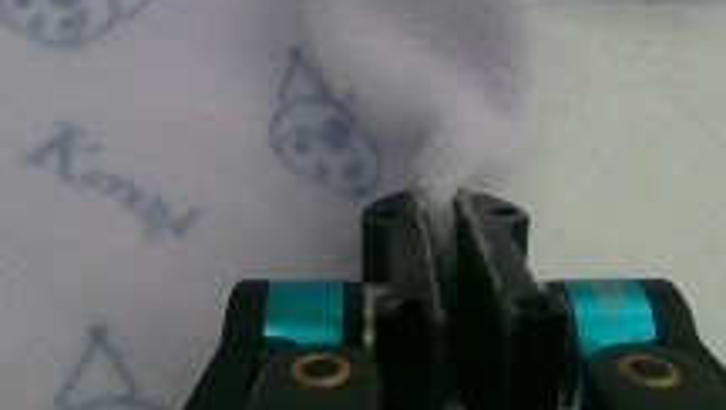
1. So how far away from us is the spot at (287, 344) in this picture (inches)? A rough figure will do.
3
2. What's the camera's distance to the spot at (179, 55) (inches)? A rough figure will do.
5
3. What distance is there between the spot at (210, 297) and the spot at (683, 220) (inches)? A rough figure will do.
3
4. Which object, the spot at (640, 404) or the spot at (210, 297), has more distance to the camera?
spot at (210, 297)
